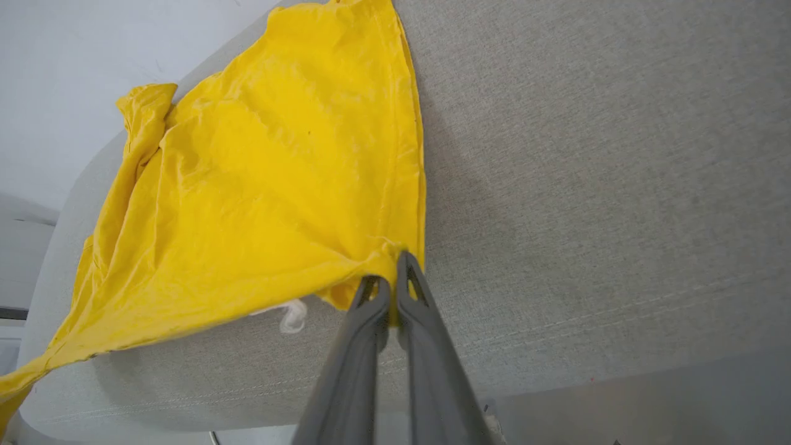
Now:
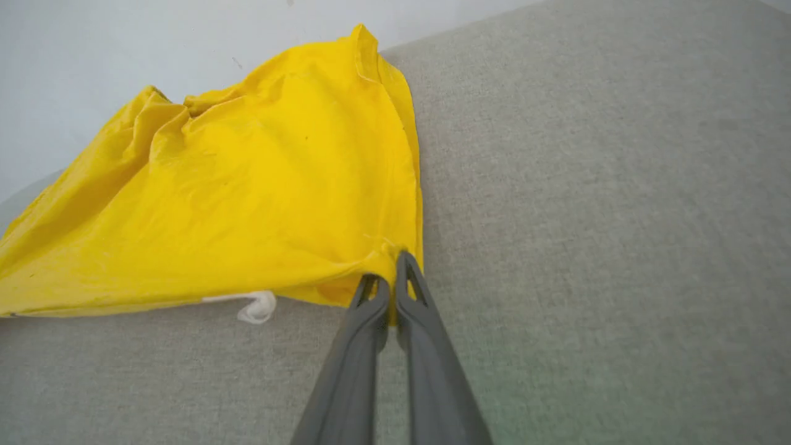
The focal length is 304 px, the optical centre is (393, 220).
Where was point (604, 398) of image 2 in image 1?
[517, 69]
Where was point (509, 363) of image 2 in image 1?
[466, 74]
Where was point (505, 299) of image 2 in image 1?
[462, 47]
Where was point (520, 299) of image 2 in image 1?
[470, 44]
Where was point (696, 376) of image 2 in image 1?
[567, 42]
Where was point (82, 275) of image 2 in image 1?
[195, 140]
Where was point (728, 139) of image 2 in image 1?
out of view
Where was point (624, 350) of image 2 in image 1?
[528, 45]
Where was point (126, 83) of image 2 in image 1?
[148, 45]
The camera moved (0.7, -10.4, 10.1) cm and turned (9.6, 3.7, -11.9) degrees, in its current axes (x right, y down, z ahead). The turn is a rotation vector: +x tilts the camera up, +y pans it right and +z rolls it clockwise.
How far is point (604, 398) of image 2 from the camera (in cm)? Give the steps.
Same point in image 1: (517, 69)
Lens distortion: small
Without the rotation = (517, 69) rotated by (-9.6, -3.7, 11.9) degrees = (509, 155)
Parallax in y = 155 − 398 = -243 px
Pixels from centre = 155 − 220 = -65 px
Depth = (focal length × move down − pixels from centre × move ahead) / parallax = (304 × (-10.4) − (-65) × 10.1) / (-243) = (-3161.6 − (-656.5)) / (-243) = -2505.1 / (-243) = 10.3 cm
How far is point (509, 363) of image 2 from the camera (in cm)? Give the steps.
Same point in image 1: (466, 74)
Lens distortion: small
Without the rotation = (466, 74) rotated by (-9.6, -3.7, 11.9) degrees = (463, 148)
Parallax in y = 148 − 363 = -215 px
Pixels from centre = 148 − 220 = -72 px
Depth = (focal length × move down − pixels from centre × move ahead) / parallax = (304 × (-10.4) − (-72) × 10.1) / (-215) = (-3161.6 − (-727.2)) / (-215) = -2434.4 / (-215) = 11.3 cm
